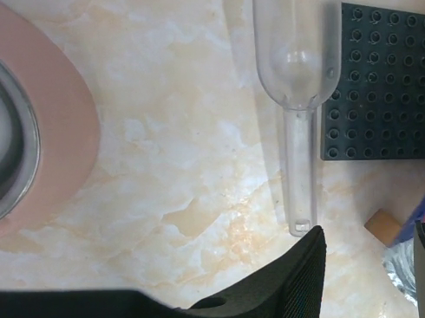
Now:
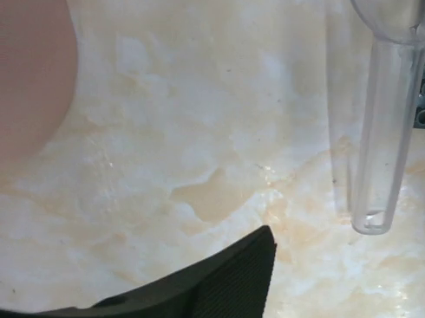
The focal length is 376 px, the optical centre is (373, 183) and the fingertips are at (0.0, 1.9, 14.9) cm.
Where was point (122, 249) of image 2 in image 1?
[129, 261]
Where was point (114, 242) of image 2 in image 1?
[123, 255]
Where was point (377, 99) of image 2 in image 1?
[289, 147]
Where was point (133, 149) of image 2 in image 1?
[135, 189]
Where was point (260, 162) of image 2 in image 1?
[223, 192]
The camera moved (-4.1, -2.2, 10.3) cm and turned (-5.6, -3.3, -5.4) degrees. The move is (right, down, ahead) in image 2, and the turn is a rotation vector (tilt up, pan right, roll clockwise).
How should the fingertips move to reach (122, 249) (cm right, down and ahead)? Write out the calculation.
Match in image 1: (129, 261)
Lens distortion: small
Without the rotation = (129, 261) rotated by (5.6, 3.3, 5.4) degrees = (157, 200)
Disparity in y = 200 - 249 = -49 px
Pixels from centre = 200 - 183 = 17 px
Depth = (focal length * move down - pixels from centre * move ahead) / disparity = (376 * (-2.2) - 17 * 10.3) / (-49) = (-827.2 - 175.1) / (-49) = -1002.3 / (-49) = 20.5 cm
Right of the camera ≈ -13.9 cm
Down from the camera ≈ 3.6 cm
From the fingertips = (right, down, depth) - fingertips = (-13.9, 3.6, 20.5) - (0.0, 1.9, 14.9) = (-13.9, 1.7, 5.6) cm
Between the fingers? no
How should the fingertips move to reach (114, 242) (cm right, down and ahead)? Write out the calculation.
Match in image 1: (123, 255)
Lens distortion: small
Without the rotation = (123, 255) rotated by (5.6, 3.3, 5.4) degrees = (152, 194)
Disparity in y = 194 - 242 = -48 px
Pixels from centre = 194 - 183 = 11 px
Depth = (focal length * move down - pixels from centre * move ahead) / disparity = (376 * (-2.2) - 11 * 10.3) / (-48) = (-827.2 - 113.3) / (-48) = -940.5 / (-48) = 19.6 cm
Right of the camera ≈ -13.7 cm
Down from the camera ≈ 3.1 cm
From the fingertips = (right, down, depth) - fingertips = (-13.7, 3.1, 19.6) - (0.0, 1.9, 14.9) = (-13.7, 1.2, 4.7) cm
Between the fingers? no
